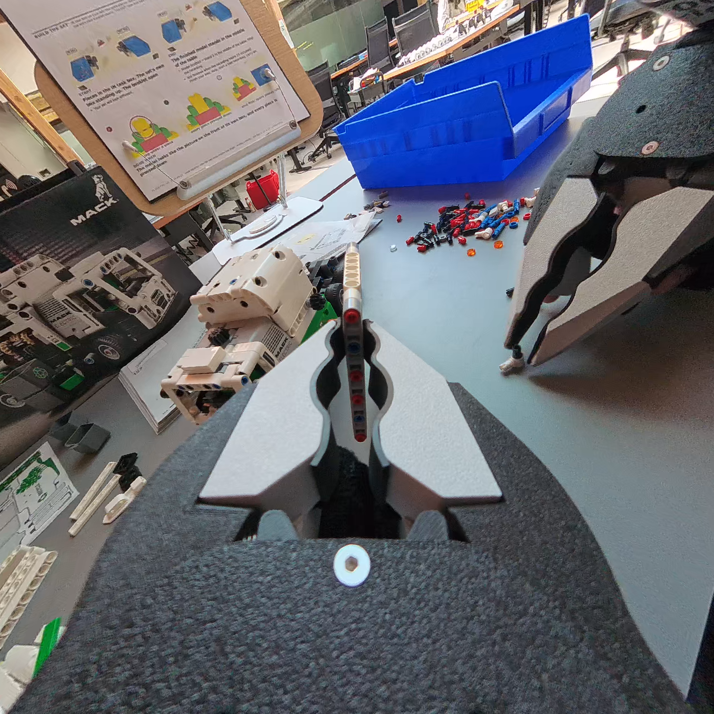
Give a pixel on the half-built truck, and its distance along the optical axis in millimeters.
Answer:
(247, 321), 211 millimeters

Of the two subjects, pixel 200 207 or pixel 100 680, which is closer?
pixel 100 680

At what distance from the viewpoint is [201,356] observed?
18.9 cm

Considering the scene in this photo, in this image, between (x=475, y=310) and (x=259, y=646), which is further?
(x=475, y=310)

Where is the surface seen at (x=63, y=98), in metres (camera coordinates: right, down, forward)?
(-0.388, -0.343, 0.397)

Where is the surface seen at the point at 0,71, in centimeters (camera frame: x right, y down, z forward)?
(-444.8, -357.0, 374.2)

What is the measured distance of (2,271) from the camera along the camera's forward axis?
30.8 cm

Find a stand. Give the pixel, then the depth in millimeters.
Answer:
(170, 88), 428 millimeters

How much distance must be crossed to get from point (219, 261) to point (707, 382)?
640 millimetres

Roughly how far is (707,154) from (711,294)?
99 mm

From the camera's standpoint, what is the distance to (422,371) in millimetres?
102

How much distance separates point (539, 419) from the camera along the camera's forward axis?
0.554ft

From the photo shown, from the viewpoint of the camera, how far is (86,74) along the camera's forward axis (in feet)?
1.31

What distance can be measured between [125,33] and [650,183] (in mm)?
642

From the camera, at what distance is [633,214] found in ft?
0.48

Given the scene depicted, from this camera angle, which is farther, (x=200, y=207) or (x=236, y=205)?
(x=236, y=205)

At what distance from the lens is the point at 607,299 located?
149mm

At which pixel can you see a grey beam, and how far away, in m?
(354, 370), 0.134 m

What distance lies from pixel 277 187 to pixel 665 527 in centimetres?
438.3

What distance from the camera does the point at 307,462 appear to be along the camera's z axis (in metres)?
0.07
